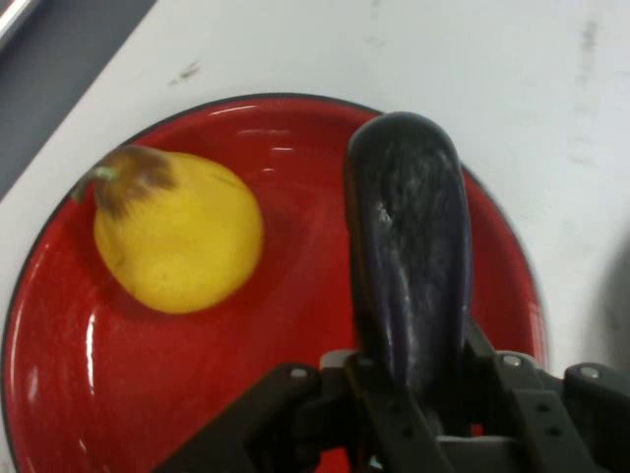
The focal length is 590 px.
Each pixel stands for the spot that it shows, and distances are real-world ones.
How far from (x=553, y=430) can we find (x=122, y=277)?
0.21m

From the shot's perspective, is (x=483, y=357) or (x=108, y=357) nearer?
(x=483, y=357)

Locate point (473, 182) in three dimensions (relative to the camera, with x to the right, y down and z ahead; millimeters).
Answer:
(75, -25, 282)

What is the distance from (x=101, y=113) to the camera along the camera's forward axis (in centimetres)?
32.4

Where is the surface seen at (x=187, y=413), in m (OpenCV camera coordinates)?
(-0.062, 0.086, 0.291)

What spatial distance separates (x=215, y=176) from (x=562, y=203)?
0.18 metres

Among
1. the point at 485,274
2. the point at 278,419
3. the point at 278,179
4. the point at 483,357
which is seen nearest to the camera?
the point at 278,419

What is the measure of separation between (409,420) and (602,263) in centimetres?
23.2

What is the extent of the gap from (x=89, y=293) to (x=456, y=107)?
0.21m

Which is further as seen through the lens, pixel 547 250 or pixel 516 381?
pixel 547 250

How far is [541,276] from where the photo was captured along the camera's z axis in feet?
0.99

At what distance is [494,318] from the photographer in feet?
0.91

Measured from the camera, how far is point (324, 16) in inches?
12.99

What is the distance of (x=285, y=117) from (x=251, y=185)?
39 millimetres

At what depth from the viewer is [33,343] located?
28.0 centimetres

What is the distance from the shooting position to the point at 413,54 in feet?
1.07

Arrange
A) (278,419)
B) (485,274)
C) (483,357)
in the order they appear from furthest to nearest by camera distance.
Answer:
(485,274)
(483,357)
(278,419)

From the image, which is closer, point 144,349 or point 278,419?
point 278,419

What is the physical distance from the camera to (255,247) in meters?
0.28

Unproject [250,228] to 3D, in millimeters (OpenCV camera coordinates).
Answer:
(-30, -4, 276)

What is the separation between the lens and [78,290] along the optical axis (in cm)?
29.3

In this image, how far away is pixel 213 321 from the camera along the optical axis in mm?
299

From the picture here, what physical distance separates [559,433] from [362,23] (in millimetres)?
273
